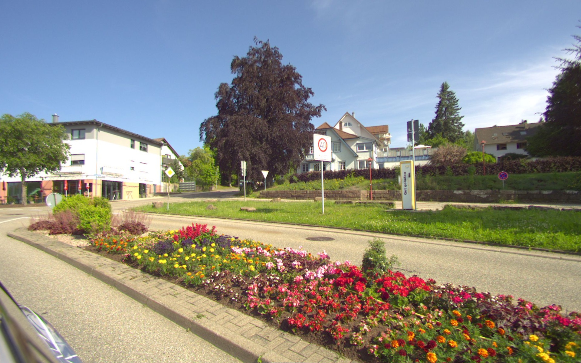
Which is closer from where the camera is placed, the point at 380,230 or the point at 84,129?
the point at 380,230

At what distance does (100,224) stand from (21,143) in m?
27.5

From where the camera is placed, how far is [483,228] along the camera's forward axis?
826cm

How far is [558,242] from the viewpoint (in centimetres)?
661

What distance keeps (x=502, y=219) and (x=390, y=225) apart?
10.1 feet

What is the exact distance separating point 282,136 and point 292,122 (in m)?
2.44

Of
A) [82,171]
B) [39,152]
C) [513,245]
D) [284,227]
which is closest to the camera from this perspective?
[513,245]

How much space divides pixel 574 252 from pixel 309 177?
36.5 meters

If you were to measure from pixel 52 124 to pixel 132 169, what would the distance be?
10.1 meters

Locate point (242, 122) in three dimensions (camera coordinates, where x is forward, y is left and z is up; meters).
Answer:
(30.74, 4.39, 5.72)

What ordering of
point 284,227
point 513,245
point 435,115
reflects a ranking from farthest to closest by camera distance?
point 435,115, point 284,227, point 513,245

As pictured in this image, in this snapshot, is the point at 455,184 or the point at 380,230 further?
the point at 455,184

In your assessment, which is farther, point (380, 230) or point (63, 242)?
point (380, 230)

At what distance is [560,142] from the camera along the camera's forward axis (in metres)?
46.7

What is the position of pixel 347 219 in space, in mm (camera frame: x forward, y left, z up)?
(10932, -2221, -1377)

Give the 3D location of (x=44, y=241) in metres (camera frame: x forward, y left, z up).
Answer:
(7.55, 6.04, -1.49)

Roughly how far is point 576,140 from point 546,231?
47776 mm

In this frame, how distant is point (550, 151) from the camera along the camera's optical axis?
50807 millimetres

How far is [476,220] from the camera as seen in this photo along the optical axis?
29.1 feet

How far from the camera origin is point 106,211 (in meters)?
9.78

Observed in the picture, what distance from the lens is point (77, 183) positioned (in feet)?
114

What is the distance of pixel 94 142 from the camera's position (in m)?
34.5

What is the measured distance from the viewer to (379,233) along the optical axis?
9049 mm
